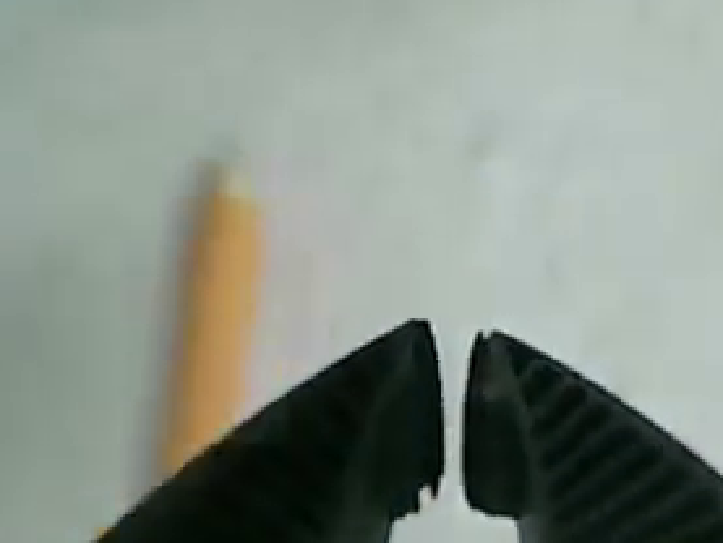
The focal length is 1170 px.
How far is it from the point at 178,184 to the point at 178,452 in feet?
0.152

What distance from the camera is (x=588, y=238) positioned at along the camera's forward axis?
20.3cm

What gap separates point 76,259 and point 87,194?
11 mm

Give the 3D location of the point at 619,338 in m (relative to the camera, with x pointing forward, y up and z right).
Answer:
(0.203, -0.012, 0.045)

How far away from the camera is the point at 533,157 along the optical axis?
20.3cm

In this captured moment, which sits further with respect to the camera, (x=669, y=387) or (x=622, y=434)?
(x=669, y=387)

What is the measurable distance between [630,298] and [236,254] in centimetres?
6.9

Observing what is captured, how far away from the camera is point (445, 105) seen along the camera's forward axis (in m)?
0.204

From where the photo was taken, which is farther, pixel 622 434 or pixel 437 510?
pixel 437 510

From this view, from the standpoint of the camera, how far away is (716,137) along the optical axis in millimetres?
198

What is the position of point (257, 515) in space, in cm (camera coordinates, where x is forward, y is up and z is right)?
(10.9, -2.2, -0.9)

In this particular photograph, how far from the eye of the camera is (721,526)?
101 millimetres

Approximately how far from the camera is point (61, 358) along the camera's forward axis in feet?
0.704

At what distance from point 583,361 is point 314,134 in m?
0.062

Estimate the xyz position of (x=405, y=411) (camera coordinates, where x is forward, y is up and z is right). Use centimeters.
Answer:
(13.2, -1.5, 0.5)

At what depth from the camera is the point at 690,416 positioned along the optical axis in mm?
203

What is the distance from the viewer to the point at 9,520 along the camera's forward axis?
0.713 feet

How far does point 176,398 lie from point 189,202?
1.34 inches

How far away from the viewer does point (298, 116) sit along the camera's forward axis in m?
0.207

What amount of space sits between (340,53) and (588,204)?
51mm

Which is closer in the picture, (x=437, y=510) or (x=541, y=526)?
(x=541, y=526)
